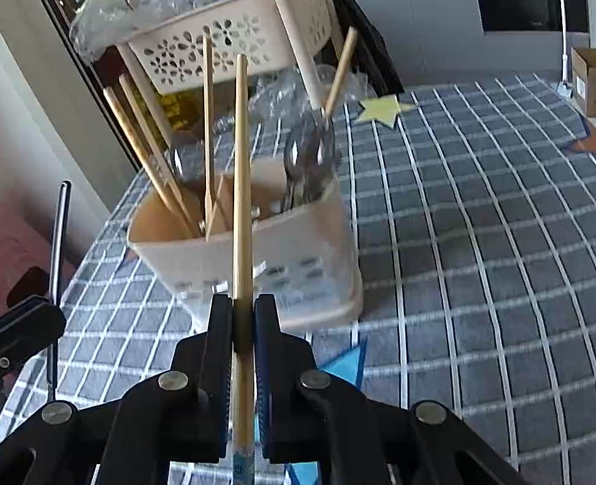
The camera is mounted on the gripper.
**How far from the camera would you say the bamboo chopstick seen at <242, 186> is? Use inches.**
Roughly 5.4 in.

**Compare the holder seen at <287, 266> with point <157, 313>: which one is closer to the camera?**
the holder seen at <287, 266>

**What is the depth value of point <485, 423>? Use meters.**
0.214 m or so.

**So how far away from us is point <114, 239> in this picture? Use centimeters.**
About 51.0 cm from the camera.

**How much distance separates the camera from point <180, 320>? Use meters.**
0.361 m, roughly.

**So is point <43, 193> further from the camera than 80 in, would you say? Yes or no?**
no

